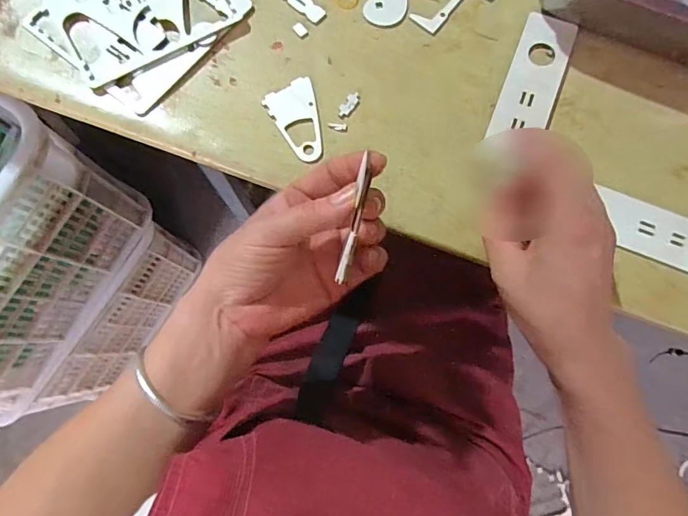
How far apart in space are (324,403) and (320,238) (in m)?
0.197

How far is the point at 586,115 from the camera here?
399mm

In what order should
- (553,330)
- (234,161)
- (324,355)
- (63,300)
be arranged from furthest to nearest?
(63,300), (324,355), (234,161), (553,330)

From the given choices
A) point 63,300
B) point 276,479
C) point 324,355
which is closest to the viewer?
point 276,479

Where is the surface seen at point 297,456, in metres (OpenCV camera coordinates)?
(-0.027, 0.116, 0.269)

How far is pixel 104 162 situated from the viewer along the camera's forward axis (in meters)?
0.929

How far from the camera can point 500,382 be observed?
519mm

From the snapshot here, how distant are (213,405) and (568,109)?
0.375m

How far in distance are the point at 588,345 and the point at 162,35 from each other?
1.358 ft

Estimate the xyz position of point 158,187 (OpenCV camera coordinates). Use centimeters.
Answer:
(-41.2, -15.6, 101.9)

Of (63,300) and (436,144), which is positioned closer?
(436,144)

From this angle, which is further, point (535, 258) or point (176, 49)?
point (176, 49)

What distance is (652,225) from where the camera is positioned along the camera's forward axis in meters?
0.381

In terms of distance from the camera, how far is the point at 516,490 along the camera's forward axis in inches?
19.33

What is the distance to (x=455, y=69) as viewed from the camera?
40.6cm

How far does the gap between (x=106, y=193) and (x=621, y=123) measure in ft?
2.136

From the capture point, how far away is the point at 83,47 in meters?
0.396

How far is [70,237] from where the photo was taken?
25.06 inches

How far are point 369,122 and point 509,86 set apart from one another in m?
0.129

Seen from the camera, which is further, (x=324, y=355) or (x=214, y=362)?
(x=324, y=355)

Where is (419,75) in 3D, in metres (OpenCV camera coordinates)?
(0.066, -0.160, 0.403)

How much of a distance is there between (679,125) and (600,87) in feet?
0.247

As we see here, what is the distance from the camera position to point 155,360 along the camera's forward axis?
0.979 feet
